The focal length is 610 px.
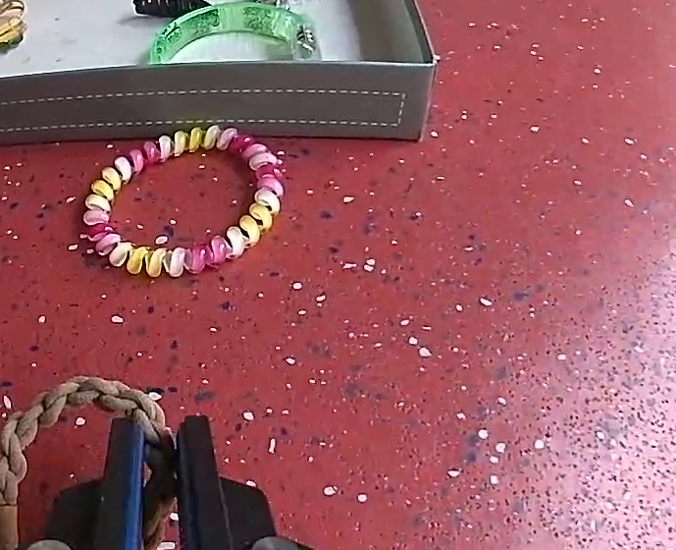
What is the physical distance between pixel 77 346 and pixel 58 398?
0.050m

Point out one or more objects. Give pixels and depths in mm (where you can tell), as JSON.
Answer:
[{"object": "braided tan cord bracelet", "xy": [53, 407]}, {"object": "grey stitched tray", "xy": [111, 106], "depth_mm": 210}, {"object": "red speckled counter", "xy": [562, 352], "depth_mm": 188}, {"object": "pink-and-yellow spiral hair tie", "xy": [184, 199]}]

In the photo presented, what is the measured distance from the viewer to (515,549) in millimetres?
150

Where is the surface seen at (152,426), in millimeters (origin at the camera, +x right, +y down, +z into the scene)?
(-39, 33, 122)

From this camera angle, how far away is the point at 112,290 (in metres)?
0.184

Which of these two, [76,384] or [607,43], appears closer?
[76,384]

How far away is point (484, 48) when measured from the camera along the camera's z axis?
288 mm

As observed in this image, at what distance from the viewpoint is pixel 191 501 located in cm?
8.4

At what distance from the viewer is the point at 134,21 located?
27.4 cm

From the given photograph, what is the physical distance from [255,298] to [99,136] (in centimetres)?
9.7

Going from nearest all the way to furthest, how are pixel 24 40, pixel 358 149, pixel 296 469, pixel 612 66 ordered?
pixel 296 469, pixel 358 149, pixel 24 40, pixel 612 66

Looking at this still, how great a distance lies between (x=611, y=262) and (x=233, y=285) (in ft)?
0.463

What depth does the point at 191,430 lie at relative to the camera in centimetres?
10.8

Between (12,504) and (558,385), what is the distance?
6.26 inches

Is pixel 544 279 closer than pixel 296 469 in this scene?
No

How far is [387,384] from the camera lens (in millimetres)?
176

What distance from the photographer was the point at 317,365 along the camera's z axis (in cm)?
17.7

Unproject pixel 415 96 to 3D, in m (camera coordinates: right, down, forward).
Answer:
(0.031, -0.065, 0.219)
